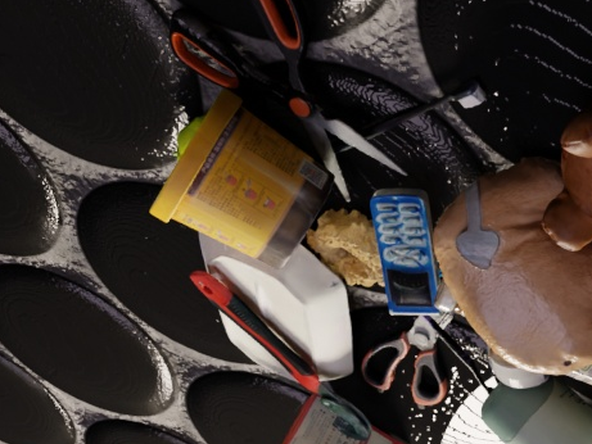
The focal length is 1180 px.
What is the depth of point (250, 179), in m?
0.909
